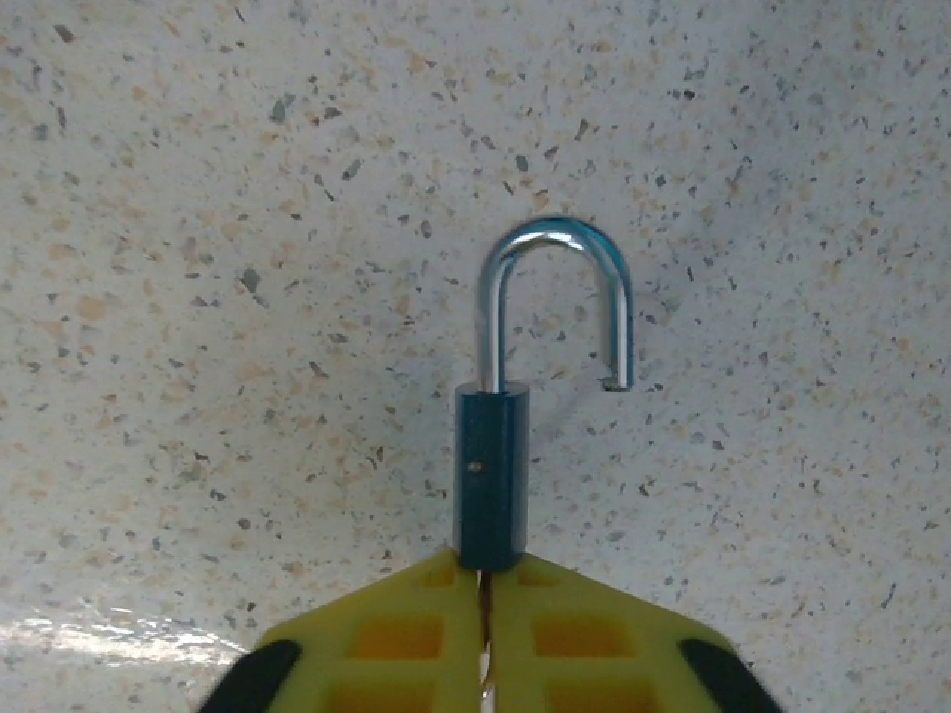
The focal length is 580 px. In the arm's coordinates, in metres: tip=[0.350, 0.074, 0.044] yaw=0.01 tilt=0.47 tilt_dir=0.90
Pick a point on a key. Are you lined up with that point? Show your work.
Key: pixel (483, 626)
Spot straight below the gripper: (438, 510)
Offset right in the picture ≈ -0.007 m (as if seen from straight overhead; perspective puts the point's pixel right of the landing spot)
Offset up in the picture ≈ 0.005 m (as if seen from straight overhead; perspective puts the point's pixel below the landing spot)
Picture right, in the arm's axes = (cos(yaw), sin(yaw)) = (cos(0.01), sin(0.01)) = (1.000, 0.010)
Picture up, in the arm's axes = (-sin(yaw), cos(yaw)) = (-0.010, 1.000)
Move = offset right × picture right + offset up × picture up = -0.007 × (1.000, 0.010) + 0.005 × (-0.010, 1.000) = (-0.007, 0.005) m
New position = tip + move = (0.350, 0.074) + (-0.007, 0.005) = (0.343, 0.079) m
Length of the move = √((-0.007)² + 0.005²) = 0.009 m
Lined up (within 0.02 m)? 0.009 < 0.02, so yes
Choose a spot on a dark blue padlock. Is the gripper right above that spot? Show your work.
Dark blue padlock: pixel (494, 474)
Spot straight below the gripper: (438, 510)
Offset right in the picture ≈ -0.003 m
Offset up in the picture ≈ 0.021 m
Picture right, in the arm's axes = (cos(yaw), sin(yaw)) = (cos(0.01), sin(0.01)) = (1.000, 0.010)
Picture up, in the arm's axes = (-sin(yaw), cos(yaw)) = (-0.010, 1.000)
Move = offset right × picture right + offset up × picture up = -0.003 × (1.000, 0.010) + 0.021 × (-0.010, 1.000) = (-0.003, 0.021) m
New position = tip + move = (0.350, 0.074) + (-0.003, 0.021) = (0.347, 0.095) m
Length of the move = √((-0.003)² + 0.021²) = 0.021 m
Lined up (within 0.02 m)? 0.021 ≥ 0.02, so no
